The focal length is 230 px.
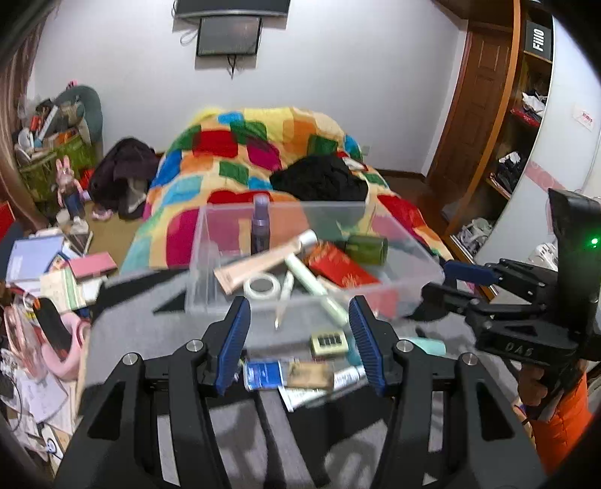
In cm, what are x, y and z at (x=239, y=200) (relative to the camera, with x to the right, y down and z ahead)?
(-14.1, -9.7, 51.3)

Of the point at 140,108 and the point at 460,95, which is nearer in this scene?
the point at 140,108

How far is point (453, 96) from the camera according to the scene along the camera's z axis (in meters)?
1.552

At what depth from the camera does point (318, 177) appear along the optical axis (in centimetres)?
70.7

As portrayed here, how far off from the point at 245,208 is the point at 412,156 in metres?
2.412

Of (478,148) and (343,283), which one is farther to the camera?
(478,148)

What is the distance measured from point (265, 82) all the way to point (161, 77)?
737mm

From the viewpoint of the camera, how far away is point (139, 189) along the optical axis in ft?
2.297

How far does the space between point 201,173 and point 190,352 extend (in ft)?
2.110

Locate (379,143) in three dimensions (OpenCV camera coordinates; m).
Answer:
(0.740, -0.930, 1.948)

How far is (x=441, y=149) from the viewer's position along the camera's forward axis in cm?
192.1

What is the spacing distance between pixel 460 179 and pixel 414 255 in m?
2.121

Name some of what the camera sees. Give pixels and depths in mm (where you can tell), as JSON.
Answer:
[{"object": "grey worktop", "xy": [124, 319], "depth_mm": 195}, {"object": "bed", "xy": [262, 150], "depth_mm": 768}, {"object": "clear box", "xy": [312, 255]}]

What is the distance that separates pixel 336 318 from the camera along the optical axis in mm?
206

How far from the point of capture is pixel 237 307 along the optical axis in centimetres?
10.4

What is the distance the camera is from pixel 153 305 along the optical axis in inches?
8.39

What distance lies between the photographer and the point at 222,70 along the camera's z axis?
1.164m

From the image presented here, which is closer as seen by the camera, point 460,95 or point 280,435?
point 280,435
